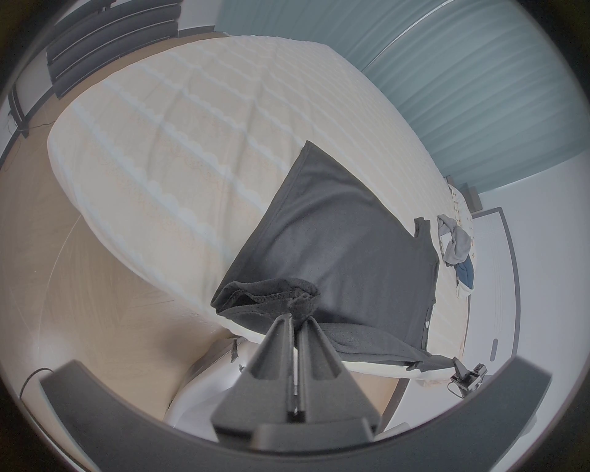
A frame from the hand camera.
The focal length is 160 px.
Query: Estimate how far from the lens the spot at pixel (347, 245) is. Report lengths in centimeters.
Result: 25.7 cm.
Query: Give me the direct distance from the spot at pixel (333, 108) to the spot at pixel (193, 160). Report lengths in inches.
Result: 16.0 in.
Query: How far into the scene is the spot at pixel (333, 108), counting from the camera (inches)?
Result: 14.5 in.
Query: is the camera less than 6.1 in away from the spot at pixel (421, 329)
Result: No.
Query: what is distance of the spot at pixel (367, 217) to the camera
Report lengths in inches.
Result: 11.9 in.
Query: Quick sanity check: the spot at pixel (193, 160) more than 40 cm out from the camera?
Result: No.
